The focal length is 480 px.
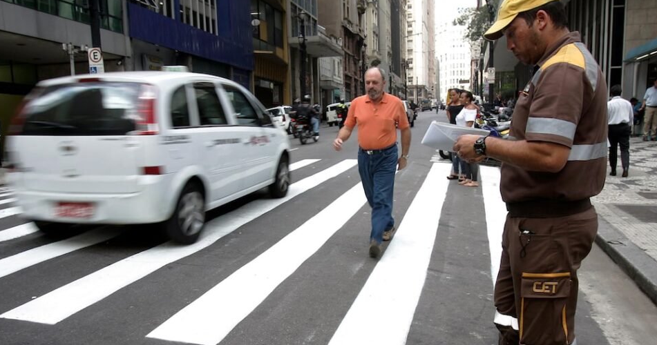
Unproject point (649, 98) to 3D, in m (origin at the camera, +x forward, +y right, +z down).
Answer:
(14.91, 10.08, -2.34)

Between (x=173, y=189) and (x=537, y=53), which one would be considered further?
(x=173, y=189)

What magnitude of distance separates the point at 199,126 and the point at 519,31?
13.4 feet

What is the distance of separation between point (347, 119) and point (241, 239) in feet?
5.96

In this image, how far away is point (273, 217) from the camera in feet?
21.2

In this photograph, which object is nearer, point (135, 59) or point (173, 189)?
point (173, 189)

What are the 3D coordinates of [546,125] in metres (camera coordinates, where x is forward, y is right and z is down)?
(1.76, 0.80, -0.17)

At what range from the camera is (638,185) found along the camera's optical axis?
26.8 ft

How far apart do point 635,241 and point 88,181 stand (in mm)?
5577

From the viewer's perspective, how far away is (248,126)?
258 inches

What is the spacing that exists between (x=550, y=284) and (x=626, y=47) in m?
21.2

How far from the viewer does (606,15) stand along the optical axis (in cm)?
1965

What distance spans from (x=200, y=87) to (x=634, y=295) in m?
4.82

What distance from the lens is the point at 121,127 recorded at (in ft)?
15.1

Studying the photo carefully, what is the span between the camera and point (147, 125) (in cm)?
461

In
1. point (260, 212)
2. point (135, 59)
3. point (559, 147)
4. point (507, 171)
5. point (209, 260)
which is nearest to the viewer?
point (559, 147)

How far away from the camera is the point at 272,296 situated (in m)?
3.80

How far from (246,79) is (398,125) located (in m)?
29.0

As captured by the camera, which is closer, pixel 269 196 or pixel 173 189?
pixel 173 189

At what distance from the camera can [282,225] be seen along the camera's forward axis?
6029mm

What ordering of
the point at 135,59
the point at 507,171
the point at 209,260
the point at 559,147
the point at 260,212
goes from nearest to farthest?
the point at 559,147, the point at 507,171, the point at 209,260, the point at 260,212, the point at 135,59

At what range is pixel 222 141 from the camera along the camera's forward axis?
5.78 m

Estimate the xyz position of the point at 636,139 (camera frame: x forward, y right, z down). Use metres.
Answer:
(17.35, 11.26, -1.23)
